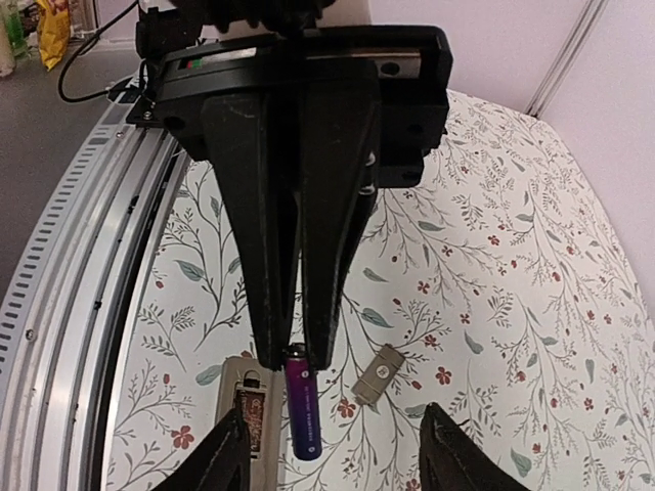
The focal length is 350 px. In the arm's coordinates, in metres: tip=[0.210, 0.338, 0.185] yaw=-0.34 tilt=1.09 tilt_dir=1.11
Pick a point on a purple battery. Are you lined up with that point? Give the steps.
Purple battery: pixel (301, 377)
Where the gripper would land if lowered straight down: (326, 425)
Error right in the image ≈ -0.010 m
Error up in the image ≈ 0.012 m
Image right, in the arm's axes = (cos(yaw), sin(yaw)) = (cos(-0.34), sin(-0.34)) = (0.943, -0.333)
Image up, in the arm's axes = (-sin(yaw), cos(yaw)) = (0.333, 0.943)
Move = error right × image right + error up × image up = -0.010 × (0.943, -0.333) + 0.012 × (0.333, 0.943) = (-0.005, 0.015) m
Goal = tip + move = (0.210, 0.338) + (-0.005, 0.015) = (0.205, 0.353) m
Length of the move = √((-0.005)² + 0.015²) = 0.016 m
Lined up (within 0.02 m)? 0.016 < 0.02, so yes
